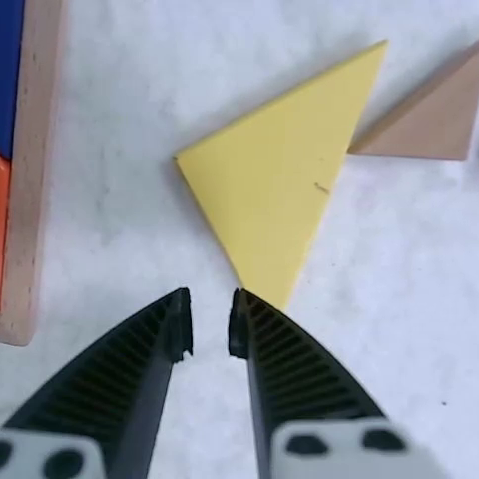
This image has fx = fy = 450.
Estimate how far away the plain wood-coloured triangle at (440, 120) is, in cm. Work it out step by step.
Actual span ≈ 2.3 cm
Endpoints: (414, 89), (468, 152)
Span in the image = √((468 − 414)² + (152 − 89)²) = 83 px
Distance = focal length × actual span ÷ span in the image = 450 × 2.3 ÷ 83 = 12.5 cm
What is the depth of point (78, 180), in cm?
14.3
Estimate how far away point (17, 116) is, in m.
0.136
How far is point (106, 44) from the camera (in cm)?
13.0
